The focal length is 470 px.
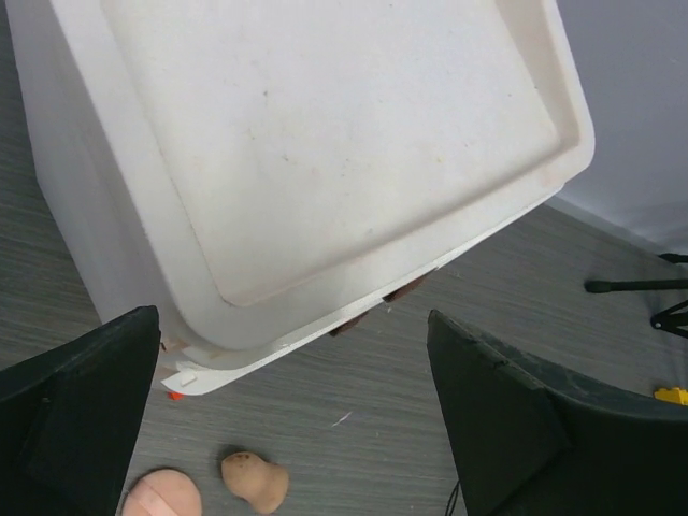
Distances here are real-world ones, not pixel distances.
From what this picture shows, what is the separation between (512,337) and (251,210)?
1.578 feet

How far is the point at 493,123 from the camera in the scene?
0.865ft

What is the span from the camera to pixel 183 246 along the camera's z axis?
0.15 meters

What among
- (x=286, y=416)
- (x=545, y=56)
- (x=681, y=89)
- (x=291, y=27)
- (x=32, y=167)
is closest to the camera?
(x=291, y=27)

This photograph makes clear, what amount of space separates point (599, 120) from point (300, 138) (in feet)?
1.54

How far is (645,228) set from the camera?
2.511 ft

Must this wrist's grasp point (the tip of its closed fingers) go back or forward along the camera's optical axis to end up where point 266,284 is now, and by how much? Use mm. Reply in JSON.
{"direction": "forward", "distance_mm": 25}

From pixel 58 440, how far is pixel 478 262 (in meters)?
0.54

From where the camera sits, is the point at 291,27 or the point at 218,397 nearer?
the point at 291,27

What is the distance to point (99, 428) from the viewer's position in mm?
99

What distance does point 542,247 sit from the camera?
0.65 m

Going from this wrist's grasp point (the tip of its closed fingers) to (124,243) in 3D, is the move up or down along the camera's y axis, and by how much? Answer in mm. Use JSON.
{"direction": "up", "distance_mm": 24}

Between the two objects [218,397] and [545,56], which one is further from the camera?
[218,397]

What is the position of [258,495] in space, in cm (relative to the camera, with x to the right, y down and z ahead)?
(-6.7, 18.5, 35.4)

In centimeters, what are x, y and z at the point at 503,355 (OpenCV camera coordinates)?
(3.4, 2.1, 10.3)

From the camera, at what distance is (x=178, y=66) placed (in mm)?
175

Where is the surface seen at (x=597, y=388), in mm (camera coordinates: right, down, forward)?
(44, 23, 86)

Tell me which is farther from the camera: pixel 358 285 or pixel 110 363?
pixel 358 285

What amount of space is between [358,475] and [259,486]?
116 millimetres

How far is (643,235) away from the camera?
30.95 inches

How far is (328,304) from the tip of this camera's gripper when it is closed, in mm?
30

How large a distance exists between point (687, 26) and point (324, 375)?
1.430 feet

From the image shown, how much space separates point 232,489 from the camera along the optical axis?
35.6cm

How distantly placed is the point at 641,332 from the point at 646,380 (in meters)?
0.07

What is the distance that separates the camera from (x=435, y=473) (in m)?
0.48

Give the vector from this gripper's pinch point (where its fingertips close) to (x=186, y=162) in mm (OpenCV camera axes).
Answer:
(-42, -54, 19)

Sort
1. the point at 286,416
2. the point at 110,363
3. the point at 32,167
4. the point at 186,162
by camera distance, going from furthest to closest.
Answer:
the point at 286,416 → the point at 32,167 → the point at 186,162 → the point at 110,363
